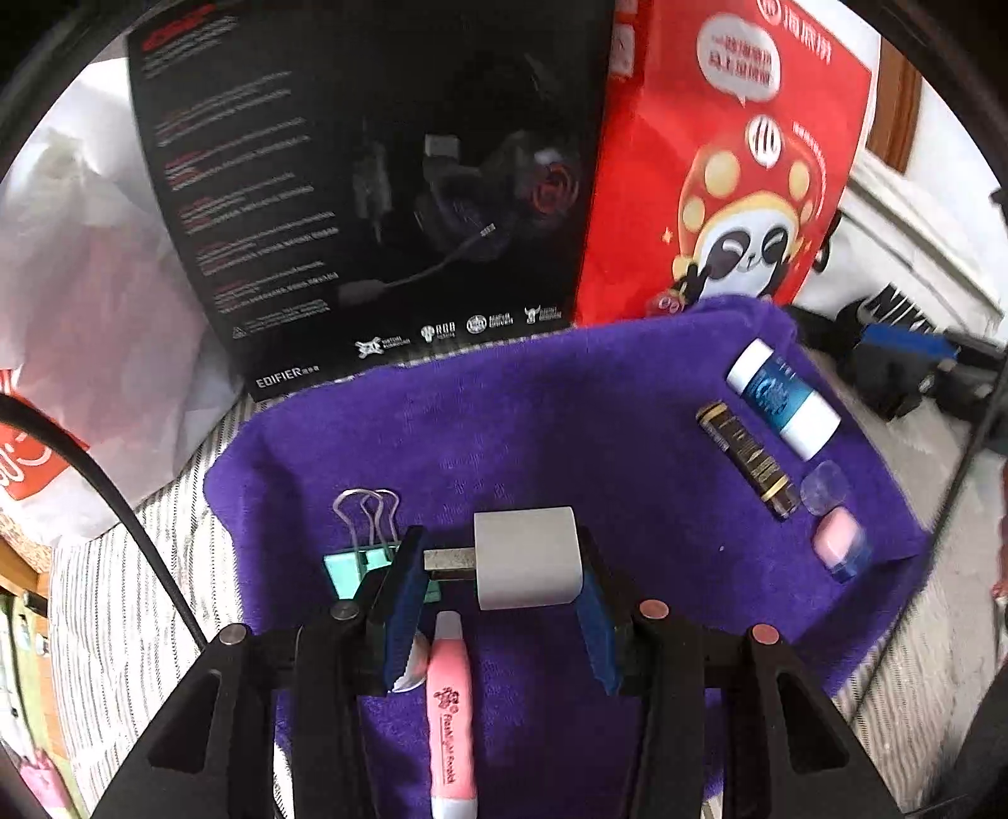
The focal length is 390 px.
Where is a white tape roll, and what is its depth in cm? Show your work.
Pixel: (526, 550)
Endpoints: (475, 562), (580, 555)
Span in pixels = √((580 − 475)² + (562 − 555)²) = 105 px
Actual span ≈ 2.7 cm
Distance from the camera = focal length × actual span / span in pixels = 390 × 2.7 / 105 = 10.0 cm
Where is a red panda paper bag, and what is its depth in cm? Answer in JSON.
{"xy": [736, 148], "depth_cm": 13.8}
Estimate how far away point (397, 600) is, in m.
0.08
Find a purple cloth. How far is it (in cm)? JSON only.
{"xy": [583, 419], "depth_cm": 19.5}
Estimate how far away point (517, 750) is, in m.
0.11
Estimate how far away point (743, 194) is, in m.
0.16
